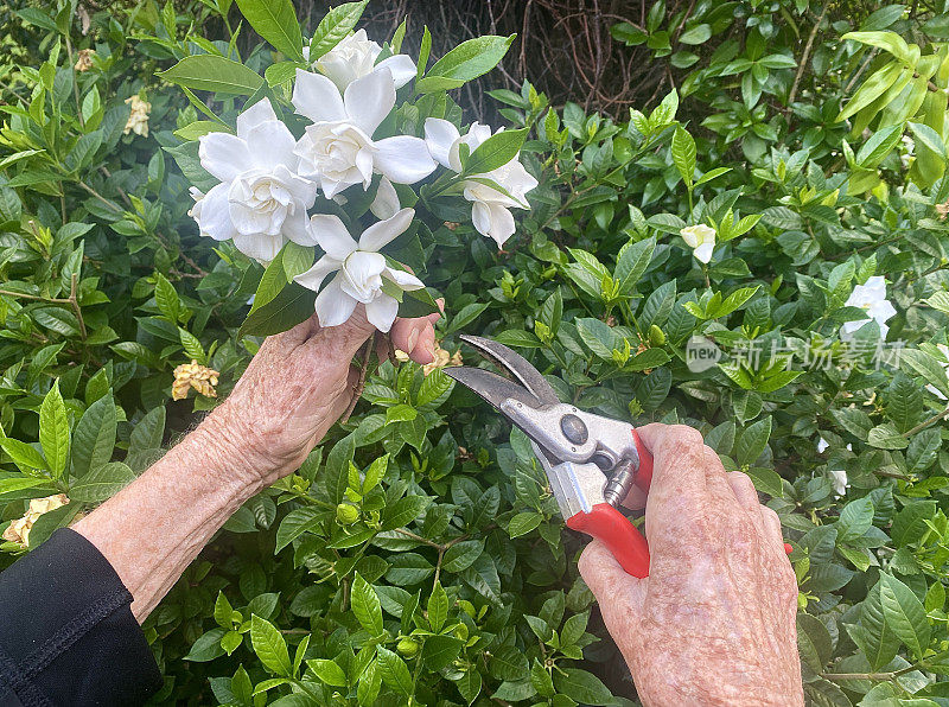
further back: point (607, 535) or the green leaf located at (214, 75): point (607, 535)
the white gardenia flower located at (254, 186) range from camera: 15.9 in
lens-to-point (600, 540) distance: 19.3 in
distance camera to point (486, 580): 23.8 in
